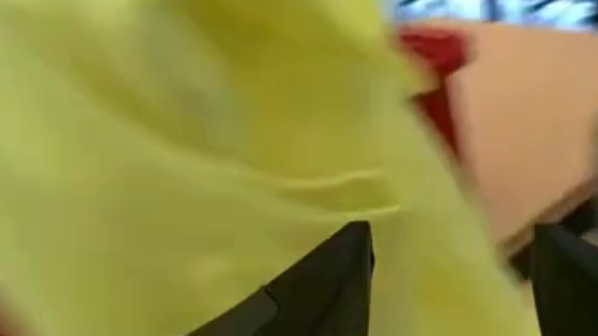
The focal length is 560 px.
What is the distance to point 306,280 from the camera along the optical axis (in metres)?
0.079

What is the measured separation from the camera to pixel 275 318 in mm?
69

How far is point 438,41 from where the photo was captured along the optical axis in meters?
0.410

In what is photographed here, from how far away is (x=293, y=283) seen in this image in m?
0.078

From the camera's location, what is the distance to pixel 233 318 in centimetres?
7.0

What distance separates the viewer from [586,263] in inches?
3.05
